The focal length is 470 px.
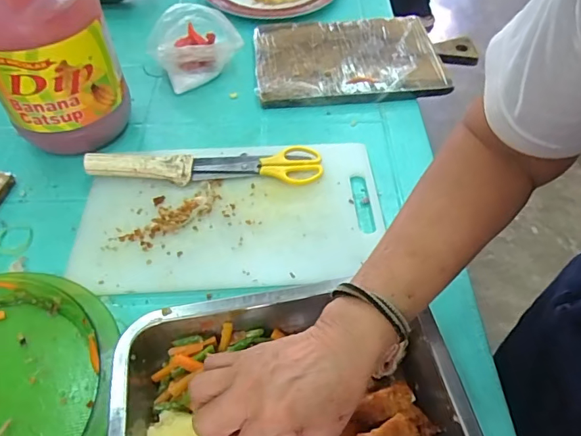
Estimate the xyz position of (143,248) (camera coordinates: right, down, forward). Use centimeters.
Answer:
(-15.2, 3.1, 48.4)

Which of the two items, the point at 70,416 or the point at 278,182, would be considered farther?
the point at 278,182

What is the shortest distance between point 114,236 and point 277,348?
0.863 ft

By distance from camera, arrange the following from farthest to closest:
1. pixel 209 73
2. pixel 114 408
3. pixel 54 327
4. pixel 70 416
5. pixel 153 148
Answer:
pixel 209 73
pixel 153 148
pixel 54 327
pixel 70 416
pixel 114 408

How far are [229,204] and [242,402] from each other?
10.82 inches

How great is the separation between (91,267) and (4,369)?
0.117m

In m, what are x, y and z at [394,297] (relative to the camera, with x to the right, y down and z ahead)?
(0.071, 0.054, 0.316)

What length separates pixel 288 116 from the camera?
642 millimetres

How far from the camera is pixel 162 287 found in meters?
0.462

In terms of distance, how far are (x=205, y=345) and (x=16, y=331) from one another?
186 millimetres

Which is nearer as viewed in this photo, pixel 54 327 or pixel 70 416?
pixel 70 416

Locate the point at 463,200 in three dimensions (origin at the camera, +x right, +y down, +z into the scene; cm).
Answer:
(12.6, -1.2, 33.7)

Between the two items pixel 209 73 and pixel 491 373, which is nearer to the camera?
pixel 491 373

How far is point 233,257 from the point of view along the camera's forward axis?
0.478 meters

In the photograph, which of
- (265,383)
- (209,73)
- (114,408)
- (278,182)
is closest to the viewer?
(265,383)

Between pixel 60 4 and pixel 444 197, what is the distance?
41.8 cm

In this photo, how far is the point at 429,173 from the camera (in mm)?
364

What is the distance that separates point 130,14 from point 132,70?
6.28 inches

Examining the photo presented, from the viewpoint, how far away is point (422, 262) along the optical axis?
32.6 cm

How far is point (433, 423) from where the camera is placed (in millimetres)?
355

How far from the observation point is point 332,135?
61.1cm

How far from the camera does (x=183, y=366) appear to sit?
37.9 centimetres

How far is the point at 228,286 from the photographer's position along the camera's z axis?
1.520ft
